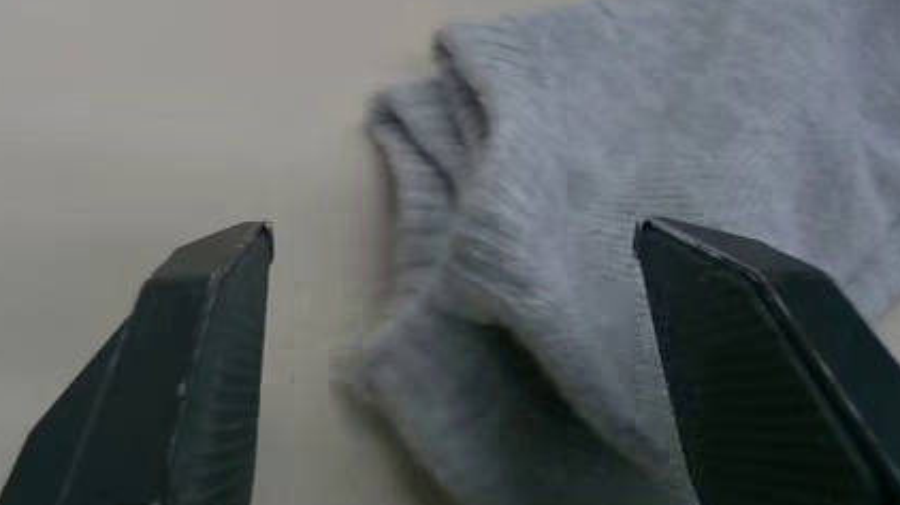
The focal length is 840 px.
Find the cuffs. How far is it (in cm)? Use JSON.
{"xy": [532, 288], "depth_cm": 9.1}
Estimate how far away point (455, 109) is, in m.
0.141
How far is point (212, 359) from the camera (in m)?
0.071
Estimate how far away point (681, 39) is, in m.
0.145
